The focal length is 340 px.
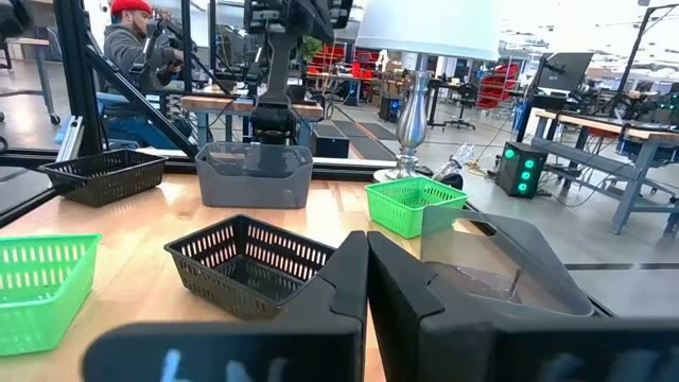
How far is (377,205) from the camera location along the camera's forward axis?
1.901ft

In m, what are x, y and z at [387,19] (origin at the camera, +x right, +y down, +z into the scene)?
(0.080, -0.278, 0.554)

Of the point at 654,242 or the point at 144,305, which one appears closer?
the point at 144,305

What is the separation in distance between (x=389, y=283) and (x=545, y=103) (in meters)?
3.421

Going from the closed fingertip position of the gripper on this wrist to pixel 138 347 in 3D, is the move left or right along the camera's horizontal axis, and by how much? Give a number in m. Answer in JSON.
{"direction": "left", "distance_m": 0.031}

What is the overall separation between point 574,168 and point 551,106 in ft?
3.691

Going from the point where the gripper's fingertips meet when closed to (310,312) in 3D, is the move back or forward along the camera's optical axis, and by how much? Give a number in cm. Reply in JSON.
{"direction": "back", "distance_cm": 5.1}

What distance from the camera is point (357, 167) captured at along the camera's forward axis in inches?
32.92

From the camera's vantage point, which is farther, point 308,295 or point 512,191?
point 512,191

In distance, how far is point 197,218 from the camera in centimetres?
54.9

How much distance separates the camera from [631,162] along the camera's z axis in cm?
287.2

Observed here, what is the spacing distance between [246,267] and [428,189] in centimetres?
38.5

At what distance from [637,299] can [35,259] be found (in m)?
2.607

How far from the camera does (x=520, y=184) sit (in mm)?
3413

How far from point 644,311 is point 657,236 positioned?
4.482ft

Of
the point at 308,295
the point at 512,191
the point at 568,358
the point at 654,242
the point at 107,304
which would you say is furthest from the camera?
the point at 512,191

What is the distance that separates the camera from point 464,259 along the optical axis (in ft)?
1.584

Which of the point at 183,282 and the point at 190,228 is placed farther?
the point at 190,228

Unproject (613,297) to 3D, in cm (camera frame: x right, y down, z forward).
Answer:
(156.4, 60.3, 192.8)

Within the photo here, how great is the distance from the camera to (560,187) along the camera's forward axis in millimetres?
3785

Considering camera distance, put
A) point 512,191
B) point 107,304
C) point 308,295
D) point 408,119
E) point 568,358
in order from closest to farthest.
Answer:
1. point 568,358
2. point 308,295
3. point 107,304
4. point 408,119
5. point 512,191

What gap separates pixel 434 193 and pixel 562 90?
2829mm

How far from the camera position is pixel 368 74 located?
15.694ft

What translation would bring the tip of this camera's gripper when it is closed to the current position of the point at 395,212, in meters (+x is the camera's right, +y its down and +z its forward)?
(0.080, 0.016, 0.438)

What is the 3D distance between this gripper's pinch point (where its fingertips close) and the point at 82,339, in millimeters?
321

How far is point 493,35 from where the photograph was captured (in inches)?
22.11

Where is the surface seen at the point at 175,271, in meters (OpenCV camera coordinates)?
(-0.195, 0.096, 0.410)
